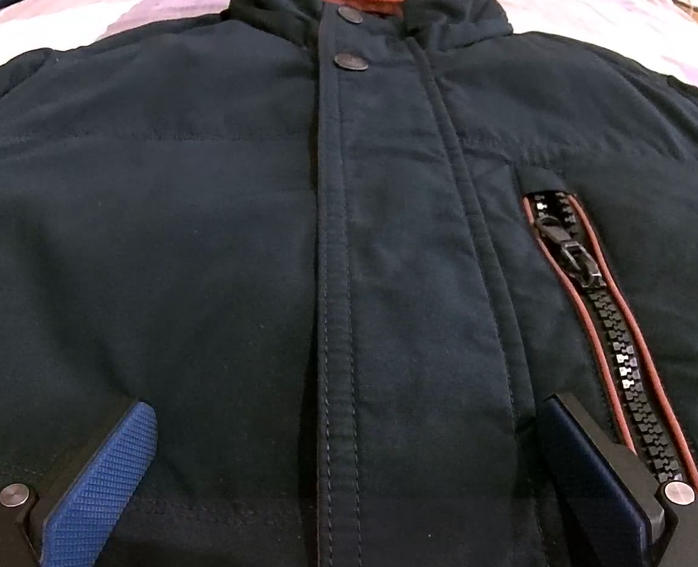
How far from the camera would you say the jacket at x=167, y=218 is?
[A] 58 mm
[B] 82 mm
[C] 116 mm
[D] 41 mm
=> C
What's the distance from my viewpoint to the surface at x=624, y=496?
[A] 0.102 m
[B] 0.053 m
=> B
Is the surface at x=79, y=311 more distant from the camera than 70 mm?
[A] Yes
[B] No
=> A
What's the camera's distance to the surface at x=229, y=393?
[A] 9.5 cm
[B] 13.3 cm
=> A
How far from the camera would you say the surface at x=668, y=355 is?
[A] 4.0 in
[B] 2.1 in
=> A
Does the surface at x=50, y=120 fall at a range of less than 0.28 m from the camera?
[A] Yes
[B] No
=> A
